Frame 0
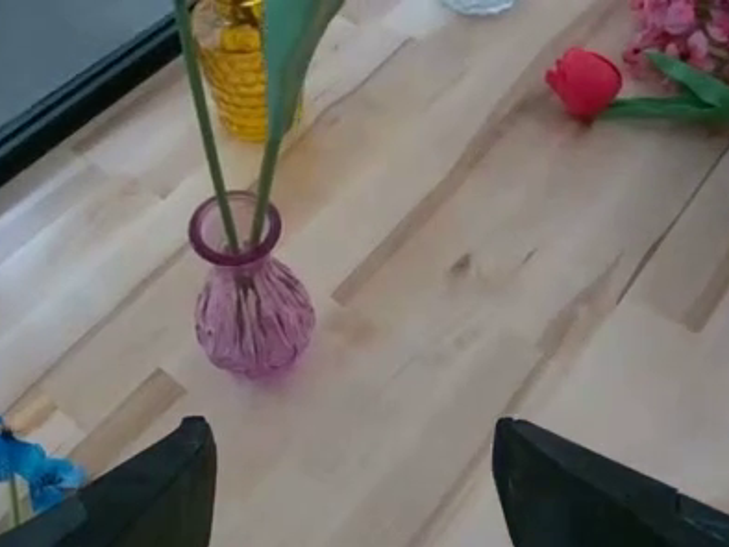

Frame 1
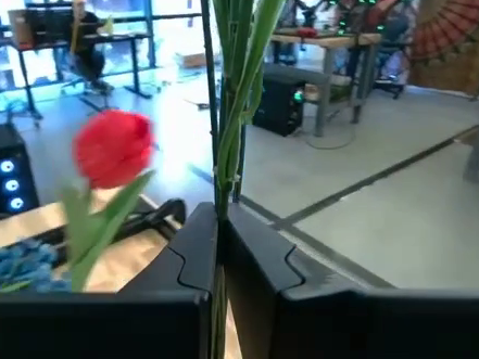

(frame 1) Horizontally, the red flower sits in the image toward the left.
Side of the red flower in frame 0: right.
